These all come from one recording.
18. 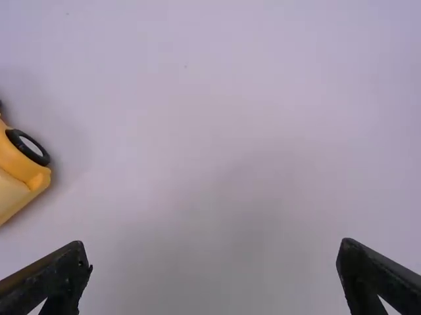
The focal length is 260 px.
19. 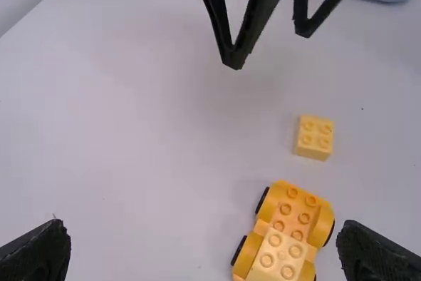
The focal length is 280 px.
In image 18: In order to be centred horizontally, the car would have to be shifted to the right.
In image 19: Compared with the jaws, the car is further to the right in the image.
